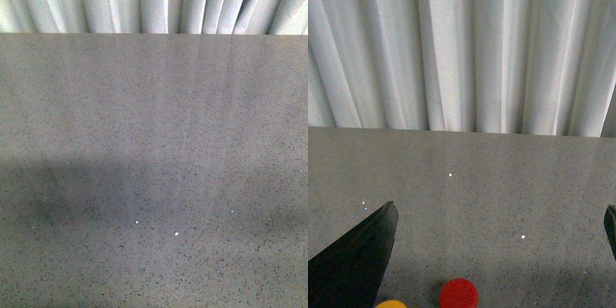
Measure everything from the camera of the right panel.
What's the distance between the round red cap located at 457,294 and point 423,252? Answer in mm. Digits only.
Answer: 134
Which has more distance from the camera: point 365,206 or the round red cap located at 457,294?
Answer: point 365,206
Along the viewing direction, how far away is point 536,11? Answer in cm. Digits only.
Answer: 54.0
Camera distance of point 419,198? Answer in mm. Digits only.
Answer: 469
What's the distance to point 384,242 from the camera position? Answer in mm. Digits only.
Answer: 90
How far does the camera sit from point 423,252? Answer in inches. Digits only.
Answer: 14.3
